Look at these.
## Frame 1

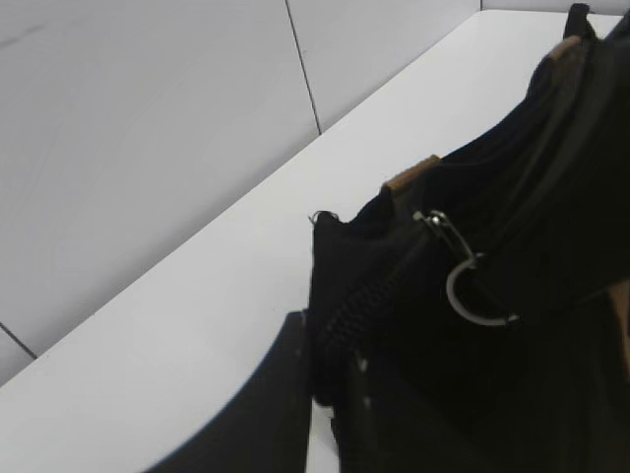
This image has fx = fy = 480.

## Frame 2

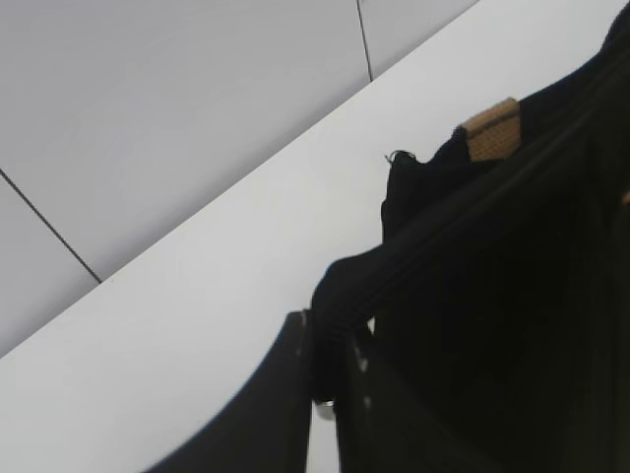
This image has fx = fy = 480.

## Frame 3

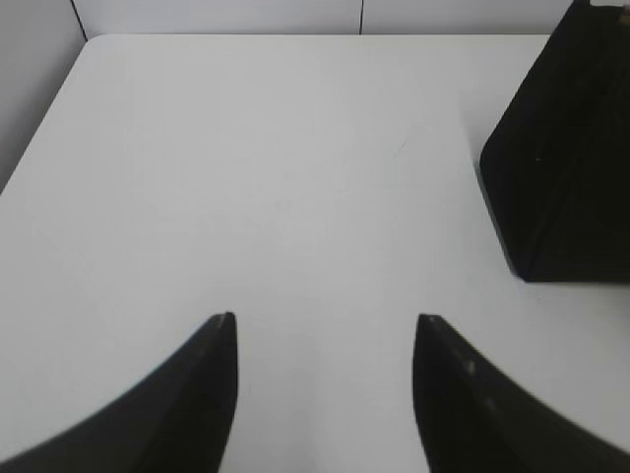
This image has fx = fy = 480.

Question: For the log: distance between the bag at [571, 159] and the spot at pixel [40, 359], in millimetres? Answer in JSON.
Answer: {"result_mm": 426}

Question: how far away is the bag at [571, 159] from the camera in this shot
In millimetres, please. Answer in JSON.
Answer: {"result_mm": 361}

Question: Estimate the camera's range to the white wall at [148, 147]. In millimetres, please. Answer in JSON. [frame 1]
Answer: {"result_mm": 467}

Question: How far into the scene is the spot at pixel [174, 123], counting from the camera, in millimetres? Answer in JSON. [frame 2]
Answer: {"result_mm": 471}

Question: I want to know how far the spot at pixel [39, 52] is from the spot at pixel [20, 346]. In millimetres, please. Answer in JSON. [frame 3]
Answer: {"result_mm": 387}

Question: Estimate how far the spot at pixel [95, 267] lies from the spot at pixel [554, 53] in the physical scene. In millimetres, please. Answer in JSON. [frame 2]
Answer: {"result_mm": 548}

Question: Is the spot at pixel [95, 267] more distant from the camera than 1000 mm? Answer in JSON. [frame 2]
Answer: {"result": false}

